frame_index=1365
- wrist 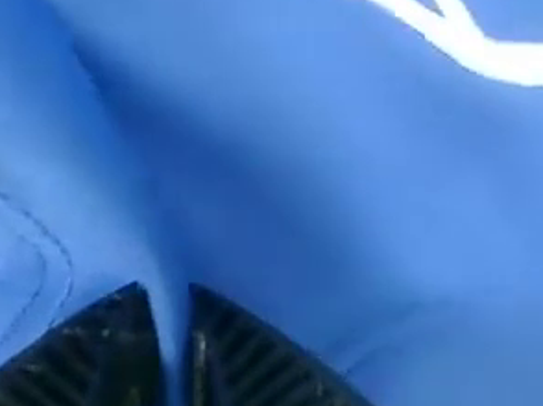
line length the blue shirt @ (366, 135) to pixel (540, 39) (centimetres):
3
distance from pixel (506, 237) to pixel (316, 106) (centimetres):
4
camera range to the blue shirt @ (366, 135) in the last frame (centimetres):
14
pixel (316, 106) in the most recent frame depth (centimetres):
14
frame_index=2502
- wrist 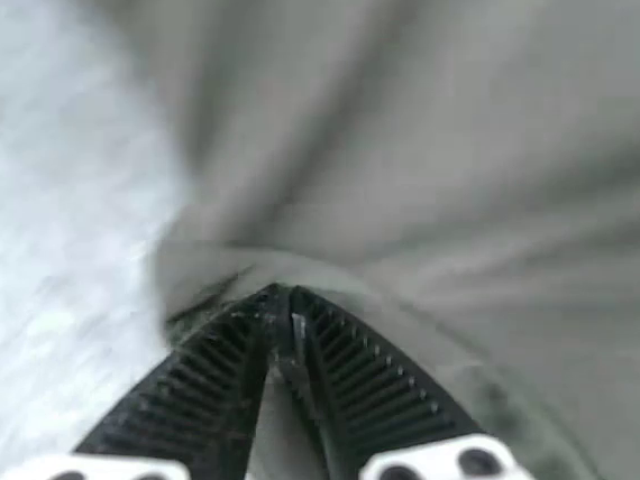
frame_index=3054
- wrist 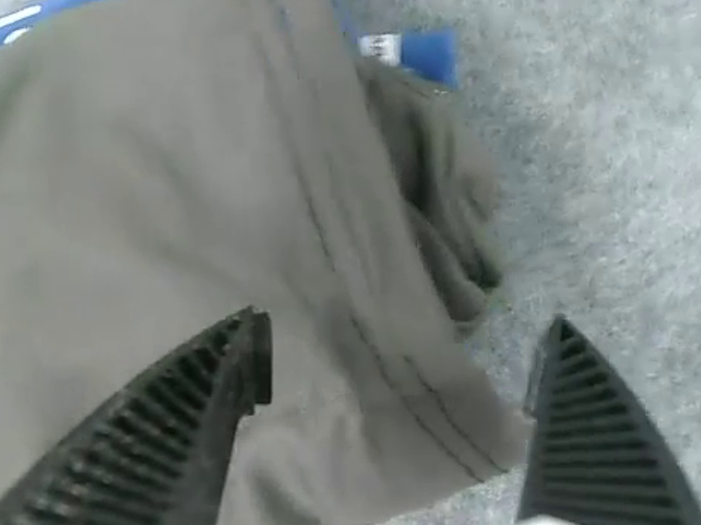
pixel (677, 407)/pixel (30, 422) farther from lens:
pixel (677, 407)
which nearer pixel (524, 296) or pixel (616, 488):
pixel (616, 488)
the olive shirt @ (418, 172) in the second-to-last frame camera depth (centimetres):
13
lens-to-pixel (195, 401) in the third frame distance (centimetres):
9
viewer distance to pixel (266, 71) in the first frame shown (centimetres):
13
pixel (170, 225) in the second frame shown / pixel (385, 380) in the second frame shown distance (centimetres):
6
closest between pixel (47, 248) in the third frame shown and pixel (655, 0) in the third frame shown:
pixel (47, 248) in the third frame shown
